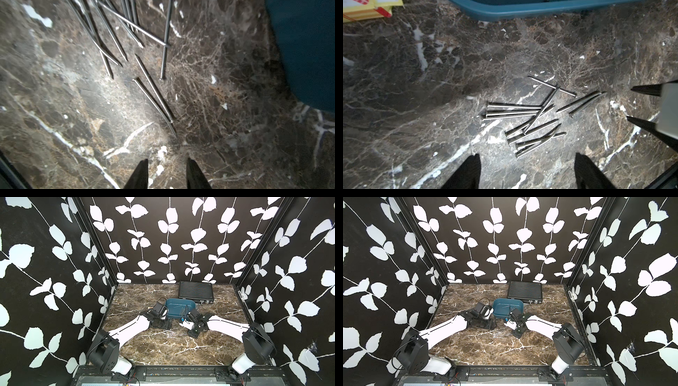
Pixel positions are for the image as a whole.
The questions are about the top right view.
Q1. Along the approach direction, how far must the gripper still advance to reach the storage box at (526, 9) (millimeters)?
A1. 55

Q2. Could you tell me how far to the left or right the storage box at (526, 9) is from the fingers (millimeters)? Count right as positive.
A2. -1

